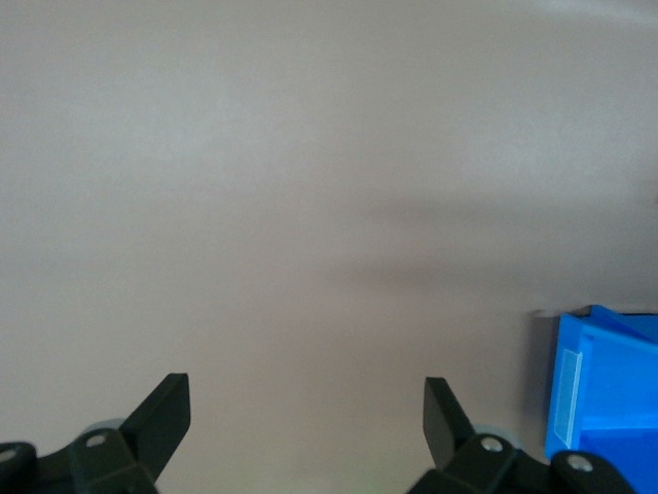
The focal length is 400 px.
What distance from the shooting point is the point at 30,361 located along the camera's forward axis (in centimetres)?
62.0

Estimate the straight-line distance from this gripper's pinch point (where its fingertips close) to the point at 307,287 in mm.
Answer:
445

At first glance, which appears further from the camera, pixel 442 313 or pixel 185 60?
pixel 442 313

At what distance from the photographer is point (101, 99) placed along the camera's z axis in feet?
1.799

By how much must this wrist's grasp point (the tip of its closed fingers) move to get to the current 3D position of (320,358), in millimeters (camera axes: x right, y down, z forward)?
(-9, 107, 465)

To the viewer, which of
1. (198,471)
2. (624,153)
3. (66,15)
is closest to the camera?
(66,15)

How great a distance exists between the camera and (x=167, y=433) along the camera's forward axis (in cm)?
13.1

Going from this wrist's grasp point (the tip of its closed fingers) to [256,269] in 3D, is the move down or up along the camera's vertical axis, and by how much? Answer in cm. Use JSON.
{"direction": "up", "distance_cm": 3.6}

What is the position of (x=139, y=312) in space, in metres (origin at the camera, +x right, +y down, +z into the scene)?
(-0.296, 0.093, 0.609)

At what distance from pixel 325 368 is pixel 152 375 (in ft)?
0.899

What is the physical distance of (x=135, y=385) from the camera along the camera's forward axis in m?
0.630

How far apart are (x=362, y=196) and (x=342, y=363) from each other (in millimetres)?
265

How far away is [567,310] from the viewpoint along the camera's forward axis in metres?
0.625

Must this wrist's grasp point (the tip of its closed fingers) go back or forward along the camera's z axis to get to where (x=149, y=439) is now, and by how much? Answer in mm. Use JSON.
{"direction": "back", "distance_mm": 45}

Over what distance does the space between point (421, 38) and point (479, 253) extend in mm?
318

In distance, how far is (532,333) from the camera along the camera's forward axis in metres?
0.631

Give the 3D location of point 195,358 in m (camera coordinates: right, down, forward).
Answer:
(-0.214, 0.168, 0.624)

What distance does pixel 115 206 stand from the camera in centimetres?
57.8

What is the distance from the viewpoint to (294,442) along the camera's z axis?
0.656 m

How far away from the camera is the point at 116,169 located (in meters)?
0.568

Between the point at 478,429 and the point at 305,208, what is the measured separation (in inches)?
18.37

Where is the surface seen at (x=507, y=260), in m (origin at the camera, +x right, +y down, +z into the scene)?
(0.268, 0.014, 0.608)

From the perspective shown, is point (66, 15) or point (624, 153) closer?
point (66, 15)

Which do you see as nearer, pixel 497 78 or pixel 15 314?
pixel 497 78

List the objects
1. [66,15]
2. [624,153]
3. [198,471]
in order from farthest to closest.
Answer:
[198,471]
[624,153]
[66,15]

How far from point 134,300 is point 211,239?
15.4cm

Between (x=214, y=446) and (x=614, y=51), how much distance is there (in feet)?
2.781
